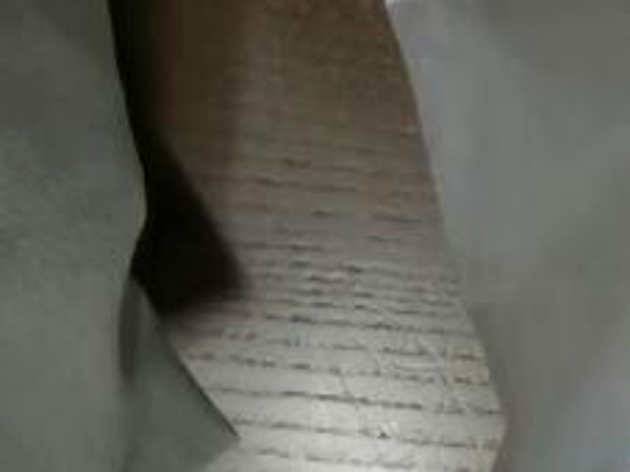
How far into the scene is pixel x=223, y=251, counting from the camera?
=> Pixel x=223, y=251 sits about 18.7 centimetres away.
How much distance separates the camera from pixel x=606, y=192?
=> That's 17.1 centimetres.
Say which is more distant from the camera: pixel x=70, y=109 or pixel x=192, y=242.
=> I think pixel x=192, y=242.
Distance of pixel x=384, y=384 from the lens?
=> Looks like 19.7 centimetres.
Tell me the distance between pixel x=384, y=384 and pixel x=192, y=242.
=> Looks like 5.0 centimetres.
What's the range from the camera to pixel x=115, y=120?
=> That's 12.2 centimetres.
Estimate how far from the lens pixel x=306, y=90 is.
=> I'd estimate 17.5 centimetres.
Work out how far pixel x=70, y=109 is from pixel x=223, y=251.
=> They're about 7.2 centimetres apart.
